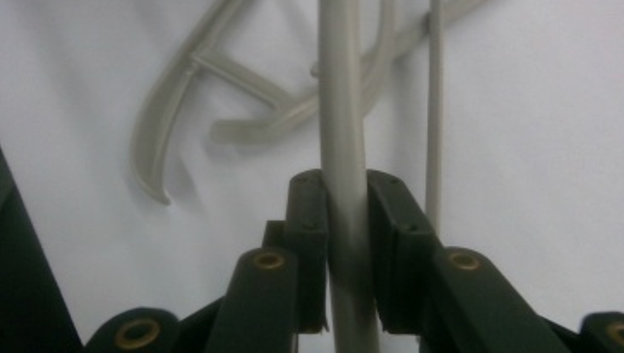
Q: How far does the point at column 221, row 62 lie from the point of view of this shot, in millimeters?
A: Roughly 189 millimeters from the viewpoint.
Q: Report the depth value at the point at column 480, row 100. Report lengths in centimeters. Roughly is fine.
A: I'd say 21 centimeters.
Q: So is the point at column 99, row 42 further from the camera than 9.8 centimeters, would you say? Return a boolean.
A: True
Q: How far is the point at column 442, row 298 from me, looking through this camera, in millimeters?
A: The point at column 442, row 298 sits about 64 millimeters away.
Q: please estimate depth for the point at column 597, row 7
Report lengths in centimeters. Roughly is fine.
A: The depth is 23 centimeters.
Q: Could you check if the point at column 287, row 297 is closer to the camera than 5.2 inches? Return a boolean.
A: True
